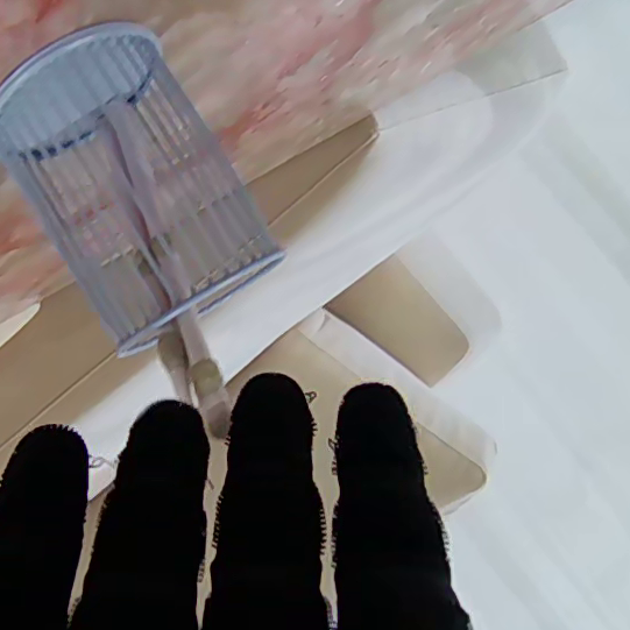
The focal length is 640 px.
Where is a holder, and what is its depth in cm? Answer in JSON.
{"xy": [129, 185], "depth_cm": 25.7}
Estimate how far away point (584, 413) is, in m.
0.634
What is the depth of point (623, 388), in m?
0.652
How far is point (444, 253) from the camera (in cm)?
64.1
